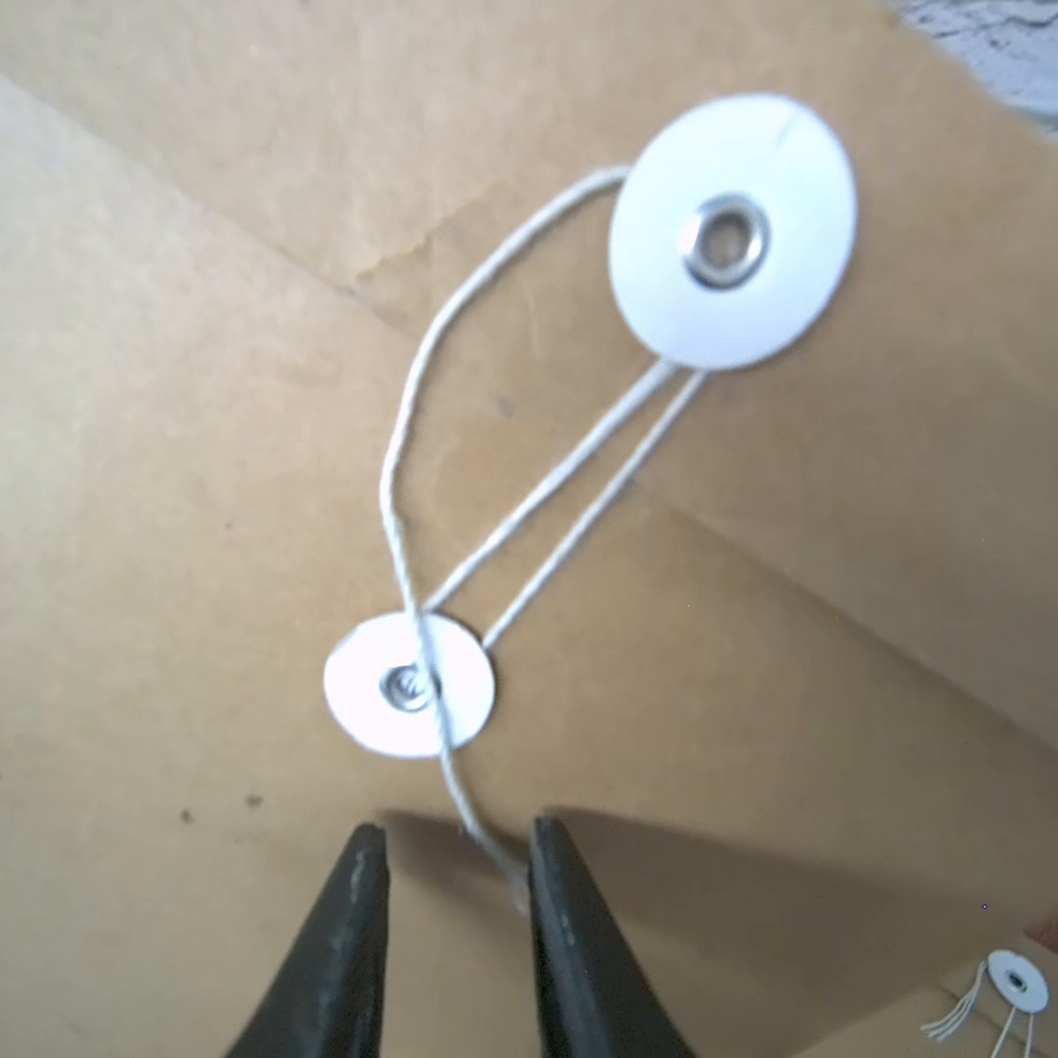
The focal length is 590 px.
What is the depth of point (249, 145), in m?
0.07
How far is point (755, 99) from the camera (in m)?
0.06
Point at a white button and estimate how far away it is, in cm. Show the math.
Pixel: (743, 174)
Opposite edges: (610, 231), (854, 231)
Size in the image = 854 − 610 = 244 px
Real size ≈ 2.6 cm
Depth = focal length × real size ÷ size in the image = 590 × 2.6 ÷ 244 = 6.3 cm
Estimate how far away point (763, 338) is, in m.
0.07
